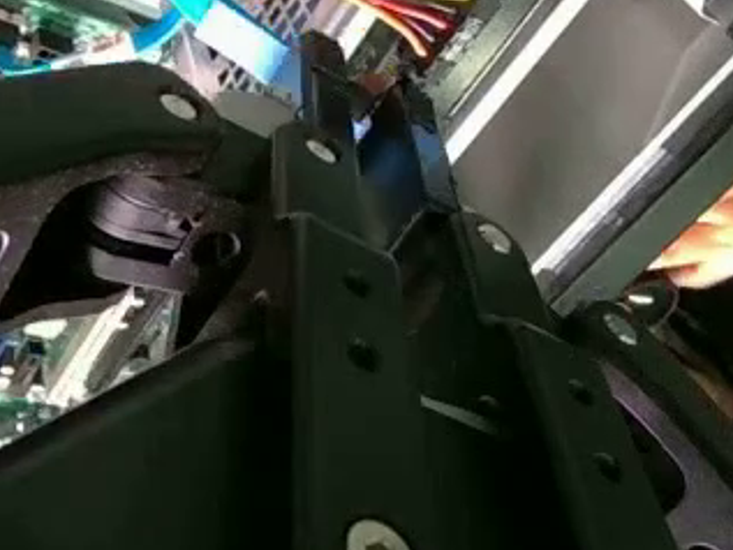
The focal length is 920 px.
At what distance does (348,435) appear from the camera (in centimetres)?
7.6

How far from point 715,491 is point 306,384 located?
0.181ft

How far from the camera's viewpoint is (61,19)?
313 millimetres

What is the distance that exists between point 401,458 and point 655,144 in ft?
0.56

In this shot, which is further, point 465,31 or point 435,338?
point 465,31

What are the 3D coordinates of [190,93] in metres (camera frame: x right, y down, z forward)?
(-0.022, -0.023, 0.113)

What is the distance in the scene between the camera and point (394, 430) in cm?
7.9

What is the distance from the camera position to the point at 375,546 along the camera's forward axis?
0.07 m

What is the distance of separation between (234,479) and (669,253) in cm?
44.5

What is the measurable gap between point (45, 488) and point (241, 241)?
0.173ft

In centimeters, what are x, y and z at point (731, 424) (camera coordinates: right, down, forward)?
(4.5, 1.8, 11.9)

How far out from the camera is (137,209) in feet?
0.35

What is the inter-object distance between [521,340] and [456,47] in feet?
0.34

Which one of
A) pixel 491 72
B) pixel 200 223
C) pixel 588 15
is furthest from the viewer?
pixel 588 15

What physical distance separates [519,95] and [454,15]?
11.3cm

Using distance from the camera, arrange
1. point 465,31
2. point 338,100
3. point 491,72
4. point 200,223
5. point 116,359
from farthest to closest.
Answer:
point 116,359 > point 491,72 > point 465,31 > point 338,100 > point 200,223

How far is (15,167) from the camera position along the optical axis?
0.08 metres

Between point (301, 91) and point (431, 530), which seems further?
point (301, 91)

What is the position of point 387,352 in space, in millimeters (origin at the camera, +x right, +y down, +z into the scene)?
(2, 7, 88)

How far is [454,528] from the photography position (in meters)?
0.09

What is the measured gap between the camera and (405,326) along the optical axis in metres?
0.09

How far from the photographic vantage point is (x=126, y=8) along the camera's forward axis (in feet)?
1.07

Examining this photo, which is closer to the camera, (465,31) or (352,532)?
(352,532)
